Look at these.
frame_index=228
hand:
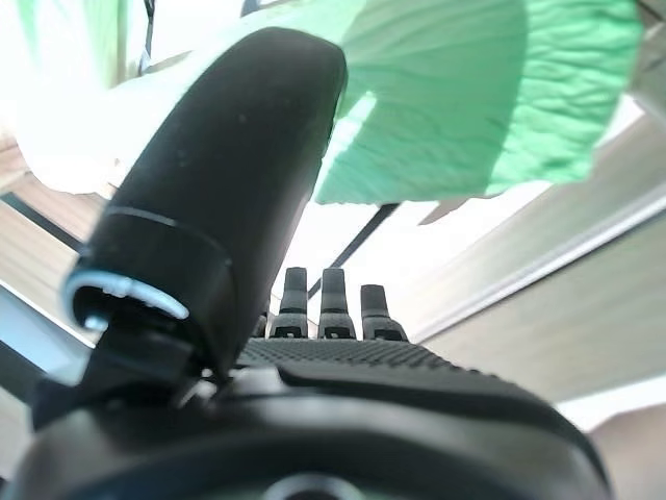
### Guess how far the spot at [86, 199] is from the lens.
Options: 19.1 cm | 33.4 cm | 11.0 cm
33.4 cm

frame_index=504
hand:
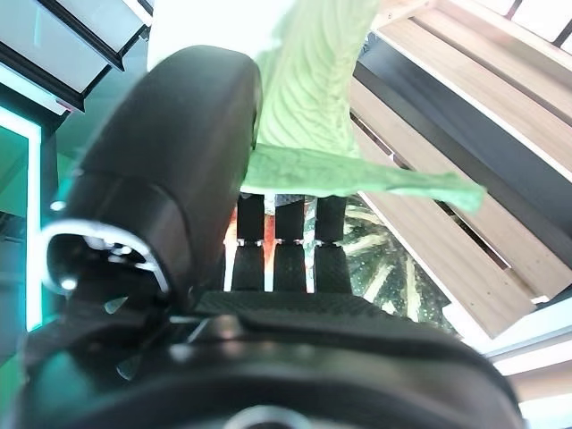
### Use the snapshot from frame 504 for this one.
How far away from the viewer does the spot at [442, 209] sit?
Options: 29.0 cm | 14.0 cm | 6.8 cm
29.0 cm

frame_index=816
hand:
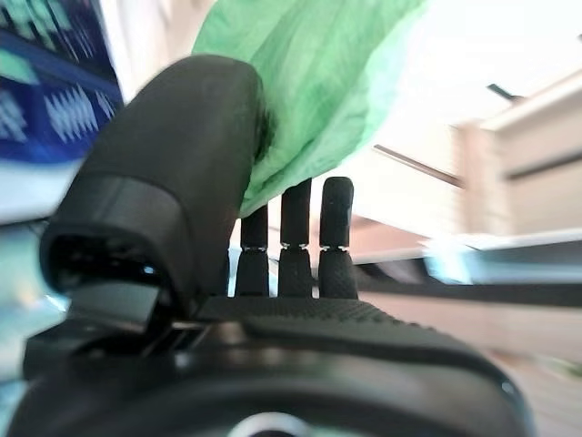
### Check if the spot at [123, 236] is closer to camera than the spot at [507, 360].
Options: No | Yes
Yes

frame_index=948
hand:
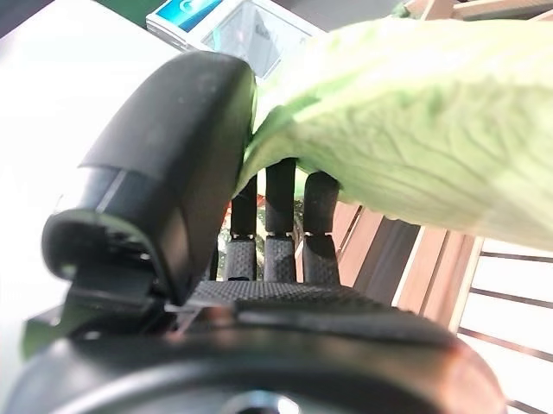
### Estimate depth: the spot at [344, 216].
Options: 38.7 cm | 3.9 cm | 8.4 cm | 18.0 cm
38.7 cm

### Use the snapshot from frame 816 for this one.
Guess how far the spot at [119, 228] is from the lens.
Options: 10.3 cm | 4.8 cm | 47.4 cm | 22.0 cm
4.8 cm

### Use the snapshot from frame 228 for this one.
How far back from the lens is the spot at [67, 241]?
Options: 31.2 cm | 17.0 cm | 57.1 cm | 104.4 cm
31.2 cm

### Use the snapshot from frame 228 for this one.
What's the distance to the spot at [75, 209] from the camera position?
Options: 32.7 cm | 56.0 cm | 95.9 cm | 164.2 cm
32.7 cm

